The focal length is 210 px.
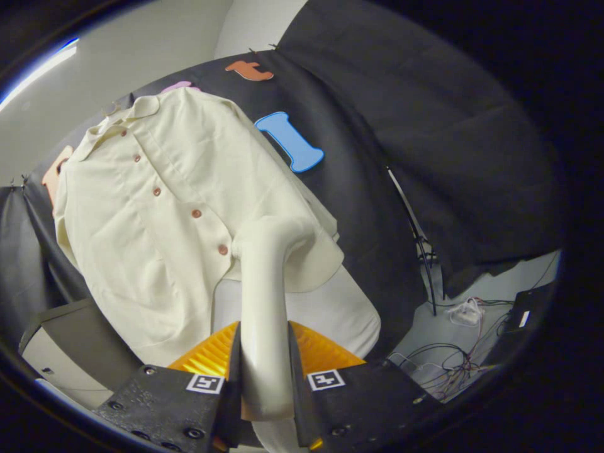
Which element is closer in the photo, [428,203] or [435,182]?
[435,182]

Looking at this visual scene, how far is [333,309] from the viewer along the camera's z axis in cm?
27.4

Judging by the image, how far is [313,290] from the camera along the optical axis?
10.83 inches

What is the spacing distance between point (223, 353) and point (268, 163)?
11.76 inches

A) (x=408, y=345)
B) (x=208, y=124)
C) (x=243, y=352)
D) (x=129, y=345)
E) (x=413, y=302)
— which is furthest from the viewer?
(x=408, y=345)

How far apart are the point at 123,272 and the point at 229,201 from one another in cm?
21.5

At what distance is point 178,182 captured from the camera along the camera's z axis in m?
0.277

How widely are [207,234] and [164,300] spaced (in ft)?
0.437

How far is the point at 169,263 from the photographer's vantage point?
0.247m

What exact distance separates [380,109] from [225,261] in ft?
3.020

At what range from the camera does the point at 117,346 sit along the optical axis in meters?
0.173

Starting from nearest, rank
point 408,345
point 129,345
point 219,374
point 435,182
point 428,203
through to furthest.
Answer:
1. point 219,374
2. point 129,345
3. point 435,182
4. point 428,203
5. point 408,345

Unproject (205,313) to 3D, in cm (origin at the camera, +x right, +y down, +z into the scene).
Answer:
(-13.2, 14.2, 24.3)

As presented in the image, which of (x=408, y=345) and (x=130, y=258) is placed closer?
(x=130, y=258)

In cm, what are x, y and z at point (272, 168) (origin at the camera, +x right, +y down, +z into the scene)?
(-4.4, -10.6, 31.2)

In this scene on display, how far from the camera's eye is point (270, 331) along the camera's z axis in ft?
0.357

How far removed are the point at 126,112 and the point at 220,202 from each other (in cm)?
41.5

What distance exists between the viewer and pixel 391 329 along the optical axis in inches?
38.85

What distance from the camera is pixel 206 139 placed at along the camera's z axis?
0.306m

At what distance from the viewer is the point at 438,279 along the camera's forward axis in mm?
1244

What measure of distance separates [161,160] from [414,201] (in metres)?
0.974

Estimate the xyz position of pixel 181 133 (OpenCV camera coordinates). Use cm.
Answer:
(-21.3, -20.4, 29.8)
